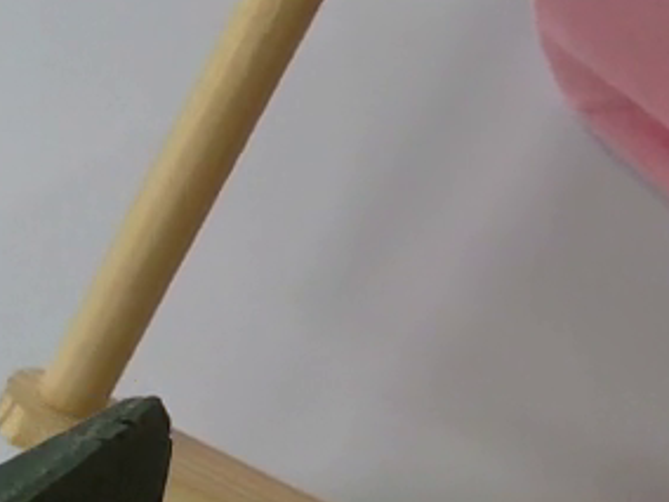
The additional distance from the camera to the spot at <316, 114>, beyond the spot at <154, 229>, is 16.5 centimetres.
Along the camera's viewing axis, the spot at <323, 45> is 52.7 centimetres out.
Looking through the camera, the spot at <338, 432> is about 56.4 centimetres away.
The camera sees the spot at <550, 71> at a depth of 52.4 centimetres.
